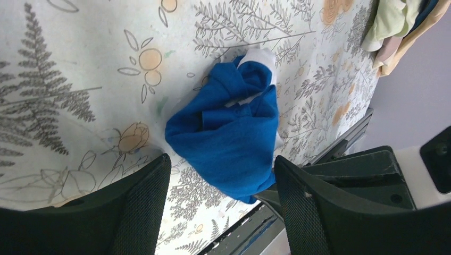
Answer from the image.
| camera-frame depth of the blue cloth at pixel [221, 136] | 5.2 inches |
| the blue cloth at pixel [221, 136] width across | 2.4 inches |
